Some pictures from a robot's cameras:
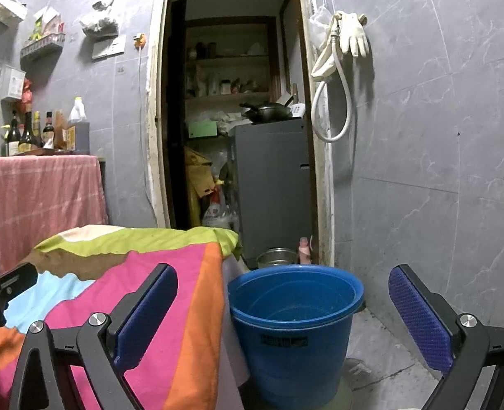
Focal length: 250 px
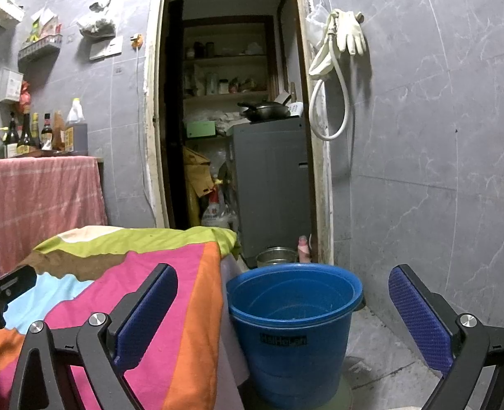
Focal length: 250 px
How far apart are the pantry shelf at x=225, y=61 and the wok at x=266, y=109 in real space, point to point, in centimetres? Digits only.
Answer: 98.5
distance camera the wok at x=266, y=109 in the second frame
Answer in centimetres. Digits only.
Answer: 153.5
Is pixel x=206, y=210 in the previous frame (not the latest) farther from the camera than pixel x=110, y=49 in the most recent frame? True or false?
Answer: True
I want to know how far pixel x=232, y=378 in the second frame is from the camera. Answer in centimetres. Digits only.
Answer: 31.1
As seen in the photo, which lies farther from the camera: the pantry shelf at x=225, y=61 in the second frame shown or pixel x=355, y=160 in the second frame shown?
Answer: pantry shelf at x=225, y=61 in the second frame shown
